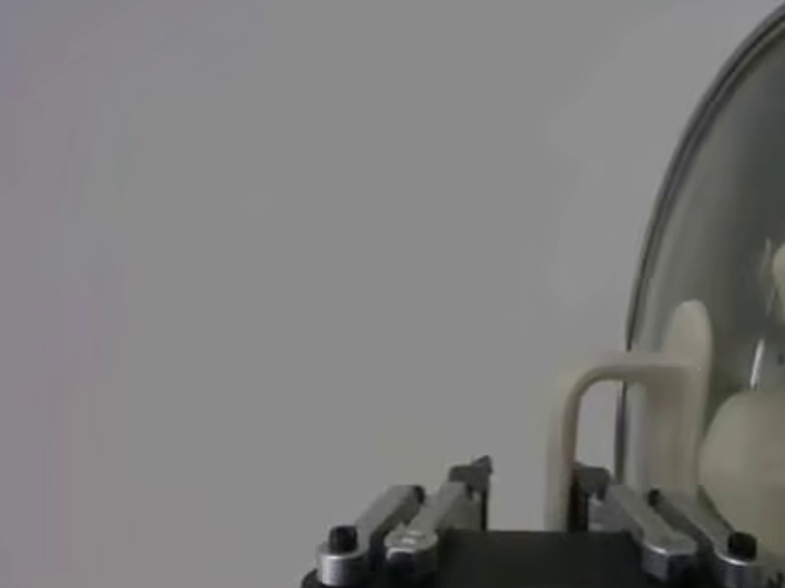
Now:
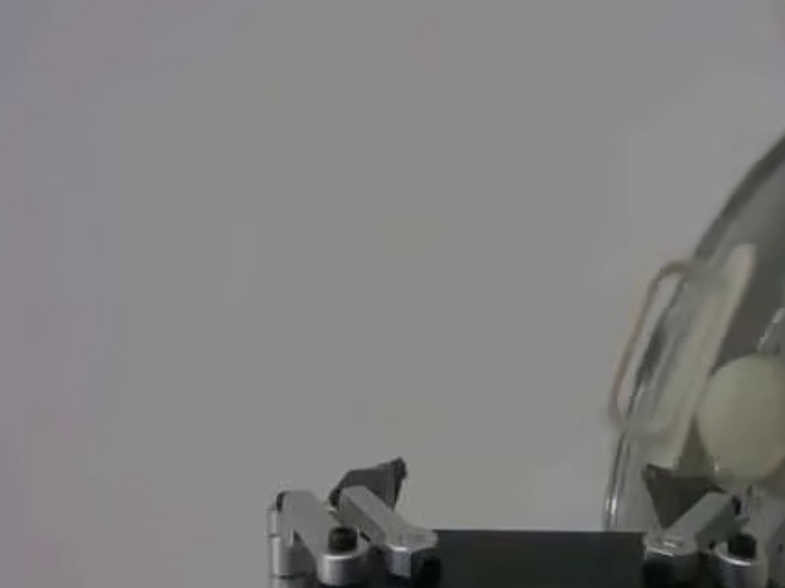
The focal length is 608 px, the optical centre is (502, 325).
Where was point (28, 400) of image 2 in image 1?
out of view
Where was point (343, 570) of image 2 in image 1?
on the gripper
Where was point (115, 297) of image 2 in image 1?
[10, 526]
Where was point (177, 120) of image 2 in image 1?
out of view
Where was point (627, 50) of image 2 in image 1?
[477, 28]
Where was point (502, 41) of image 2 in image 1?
[325, 74]
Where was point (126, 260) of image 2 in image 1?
[5, 482]
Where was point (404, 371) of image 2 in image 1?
[362, 491]
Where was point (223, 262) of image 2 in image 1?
[113, 445]
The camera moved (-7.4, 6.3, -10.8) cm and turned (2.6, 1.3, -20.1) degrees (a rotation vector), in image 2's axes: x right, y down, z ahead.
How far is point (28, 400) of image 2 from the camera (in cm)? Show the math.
Same point in image 1: out of view, so can't triangulate
Depth ≈ 58.8 cm
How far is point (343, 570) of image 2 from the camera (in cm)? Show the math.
Same point in image 1: it moves with the camera, so can't triangulate
Depth ≈ 14.9 cm
